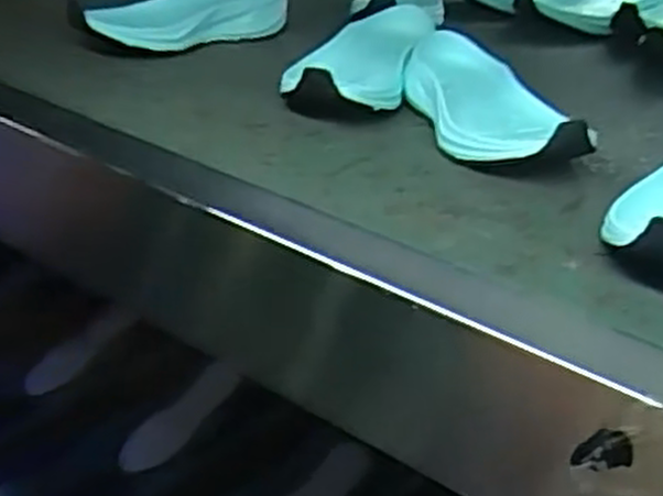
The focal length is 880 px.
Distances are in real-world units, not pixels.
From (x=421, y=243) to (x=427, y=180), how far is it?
82 millimetres

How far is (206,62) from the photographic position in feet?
2.412

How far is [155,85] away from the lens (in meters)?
0.669

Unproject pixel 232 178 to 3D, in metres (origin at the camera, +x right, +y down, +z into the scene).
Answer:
(-0.054, -0.038, 0.492)

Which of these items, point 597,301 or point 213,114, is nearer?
point 597,301

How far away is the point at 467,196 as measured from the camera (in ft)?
1.642

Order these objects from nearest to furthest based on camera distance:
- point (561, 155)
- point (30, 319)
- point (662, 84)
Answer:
point (561, 155), point (662, 84), point (30, 319)

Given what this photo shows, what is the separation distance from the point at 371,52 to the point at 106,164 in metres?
0.269

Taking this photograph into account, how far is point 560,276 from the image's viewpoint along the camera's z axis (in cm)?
41.4

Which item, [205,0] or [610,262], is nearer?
[610,262]

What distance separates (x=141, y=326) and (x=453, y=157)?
2.157ft

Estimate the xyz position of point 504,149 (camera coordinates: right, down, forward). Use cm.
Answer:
(10.1, -5.8, 50.9)

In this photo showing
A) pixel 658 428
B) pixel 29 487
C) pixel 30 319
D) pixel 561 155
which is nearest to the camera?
pixel 658 428

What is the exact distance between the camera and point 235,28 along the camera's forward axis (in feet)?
2.482

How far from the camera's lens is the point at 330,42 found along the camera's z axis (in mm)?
669

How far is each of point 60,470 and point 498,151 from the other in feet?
2.146

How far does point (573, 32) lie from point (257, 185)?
1.504ft

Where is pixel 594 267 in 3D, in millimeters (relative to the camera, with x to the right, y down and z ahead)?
(129, 10, 423)

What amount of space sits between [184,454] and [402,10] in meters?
0.517

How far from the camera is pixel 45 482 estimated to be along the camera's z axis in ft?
3.060

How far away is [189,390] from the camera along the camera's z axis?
980 millimetres

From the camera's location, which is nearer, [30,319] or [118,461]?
[118,461]

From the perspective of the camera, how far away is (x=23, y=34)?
758 mm
